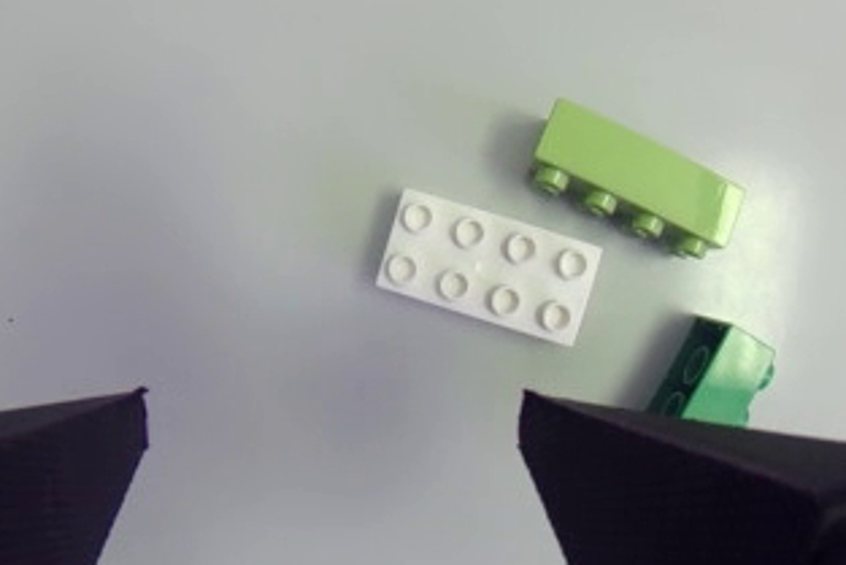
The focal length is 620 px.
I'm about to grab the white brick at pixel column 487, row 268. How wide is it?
3.0 centimetres

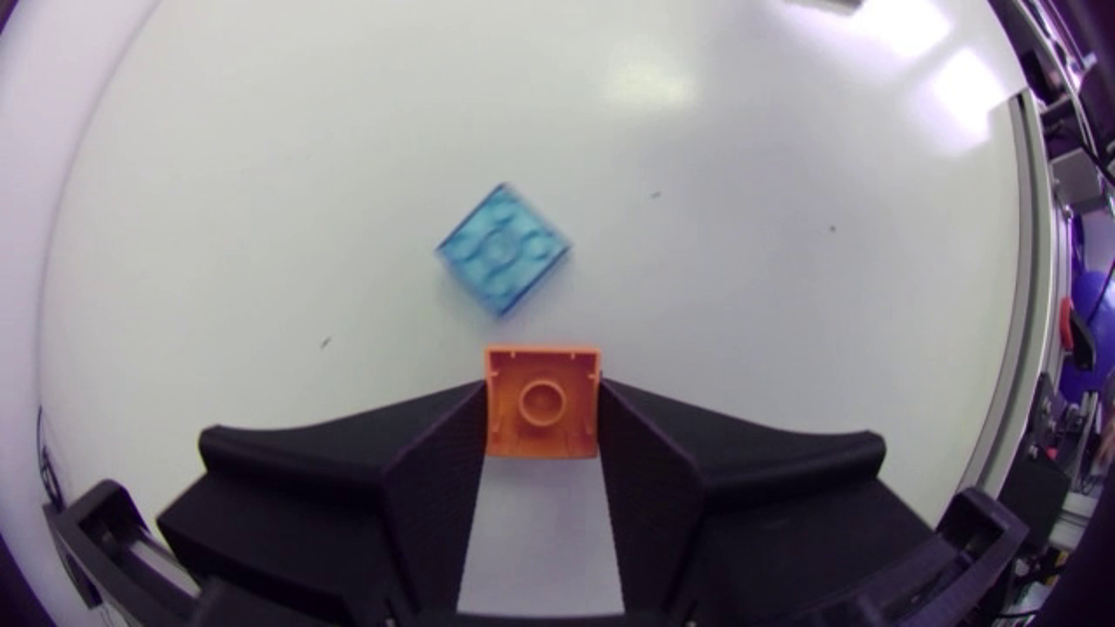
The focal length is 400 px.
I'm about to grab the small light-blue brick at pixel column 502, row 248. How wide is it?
3.3 centimetres

